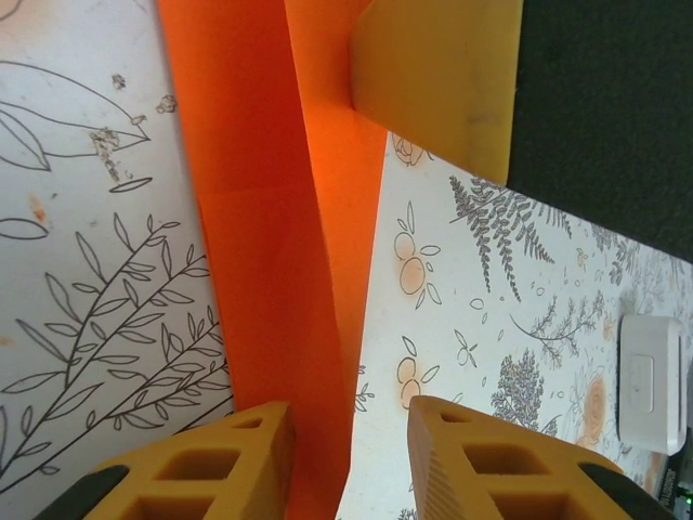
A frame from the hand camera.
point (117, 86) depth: 3.0 in
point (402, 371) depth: 5.1 in
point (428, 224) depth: 5.6 in
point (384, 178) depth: 5.0 in
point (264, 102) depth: 3.3 in
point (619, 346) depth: 11.5 in
